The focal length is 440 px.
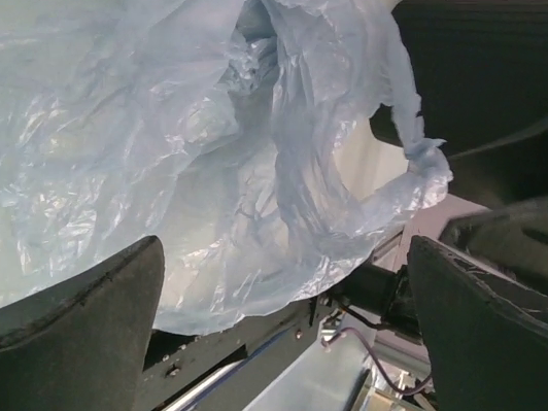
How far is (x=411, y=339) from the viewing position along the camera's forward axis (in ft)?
1.74

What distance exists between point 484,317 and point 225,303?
0.624ft

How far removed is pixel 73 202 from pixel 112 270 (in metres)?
0.12

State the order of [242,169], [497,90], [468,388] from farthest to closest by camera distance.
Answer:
1. [497,90]
2. [242,169]
3. [468,388]

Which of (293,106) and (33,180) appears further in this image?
(293,106)

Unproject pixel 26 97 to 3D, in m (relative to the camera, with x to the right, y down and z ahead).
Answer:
(-0.103, -0.045, 0.185)

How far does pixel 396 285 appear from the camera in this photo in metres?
0.56

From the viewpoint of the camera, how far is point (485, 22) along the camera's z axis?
0.45 m

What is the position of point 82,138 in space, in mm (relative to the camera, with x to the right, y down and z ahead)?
(-91, -32, 213)

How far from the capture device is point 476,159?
11.16 inches

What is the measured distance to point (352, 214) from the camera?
0.897 feet

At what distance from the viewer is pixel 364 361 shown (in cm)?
90.5

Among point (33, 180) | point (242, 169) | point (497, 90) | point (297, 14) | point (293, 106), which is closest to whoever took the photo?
point (33, 180)

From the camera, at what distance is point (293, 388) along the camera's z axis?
1.887 ft

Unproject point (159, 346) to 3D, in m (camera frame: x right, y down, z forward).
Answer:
(-0.080, 0.098, 0.314)

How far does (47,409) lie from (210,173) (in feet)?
0.75

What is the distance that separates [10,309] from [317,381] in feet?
2.06

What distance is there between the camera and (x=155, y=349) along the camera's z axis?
310mm

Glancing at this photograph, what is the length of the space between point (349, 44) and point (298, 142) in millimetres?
65

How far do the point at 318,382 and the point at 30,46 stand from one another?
0.61 m

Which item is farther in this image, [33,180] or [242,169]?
[242,169]

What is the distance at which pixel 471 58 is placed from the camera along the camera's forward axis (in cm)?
45.1

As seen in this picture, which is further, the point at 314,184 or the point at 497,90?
the point at 497,90
